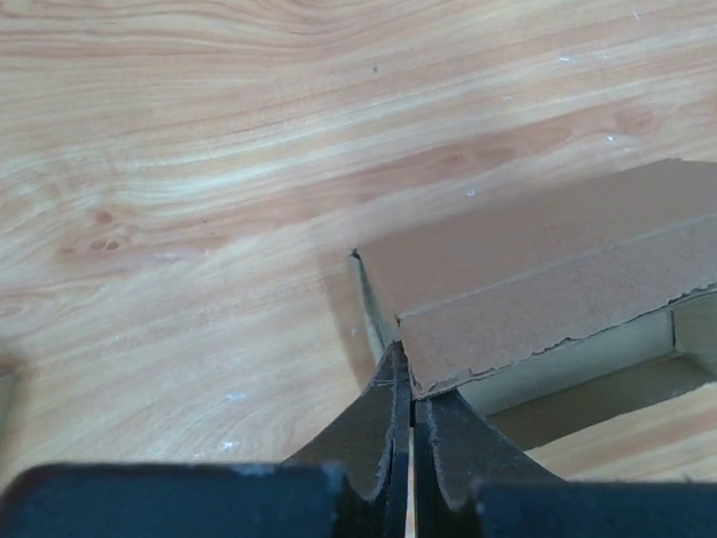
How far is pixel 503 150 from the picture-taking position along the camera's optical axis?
9.62 inches

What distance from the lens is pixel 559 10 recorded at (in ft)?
0.826

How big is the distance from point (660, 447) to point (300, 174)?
0.630 ft

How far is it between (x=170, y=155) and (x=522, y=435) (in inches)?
7.06

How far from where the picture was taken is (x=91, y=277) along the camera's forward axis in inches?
9.10

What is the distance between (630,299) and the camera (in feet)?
0.357

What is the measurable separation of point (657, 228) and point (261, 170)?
0.156m

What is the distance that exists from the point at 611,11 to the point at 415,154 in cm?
11.4

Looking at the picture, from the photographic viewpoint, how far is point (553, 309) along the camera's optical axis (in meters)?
0.113

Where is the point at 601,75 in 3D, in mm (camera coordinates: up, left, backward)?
(86, -108, -250)

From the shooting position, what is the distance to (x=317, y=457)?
0.271ft

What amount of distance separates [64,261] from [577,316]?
0.196 m

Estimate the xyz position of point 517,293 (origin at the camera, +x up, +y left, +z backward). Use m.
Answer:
(-0.005, -0.034, -0.120)

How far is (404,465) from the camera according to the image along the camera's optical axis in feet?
0.266

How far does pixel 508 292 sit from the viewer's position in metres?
0.121

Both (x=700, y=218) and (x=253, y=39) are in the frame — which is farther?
(x=253, y=39)

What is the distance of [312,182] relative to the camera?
9.41 inches

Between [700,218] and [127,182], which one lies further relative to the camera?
[127,182]

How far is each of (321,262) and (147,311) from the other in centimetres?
6.9

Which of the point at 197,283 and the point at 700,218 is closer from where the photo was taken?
the point at 700,218

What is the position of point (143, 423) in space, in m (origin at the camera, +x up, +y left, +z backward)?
(-0.059, 0.081, -0.227)
